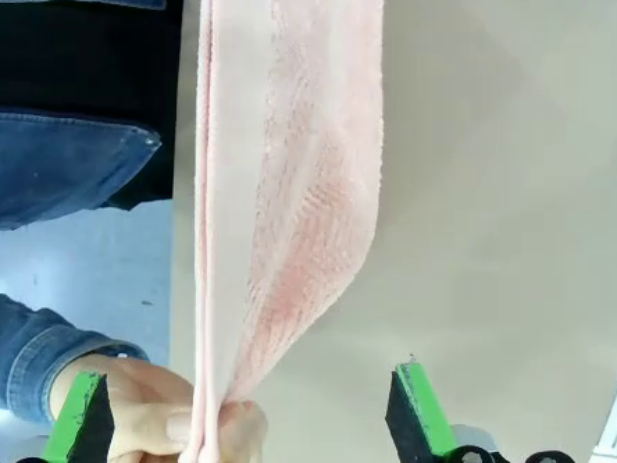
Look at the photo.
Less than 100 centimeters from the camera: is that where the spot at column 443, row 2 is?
yes
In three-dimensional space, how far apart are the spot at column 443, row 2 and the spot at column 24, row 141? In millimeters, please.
469 millimeters
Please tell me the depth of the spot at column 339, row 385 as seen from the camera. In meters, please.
0.620 meters
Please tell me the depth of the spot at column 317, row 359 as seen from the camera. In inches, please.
24.6 inches
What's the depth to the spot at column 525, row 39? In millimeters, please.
490 millimeters
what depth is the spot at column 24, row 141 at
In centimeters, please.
43.5 centimeters
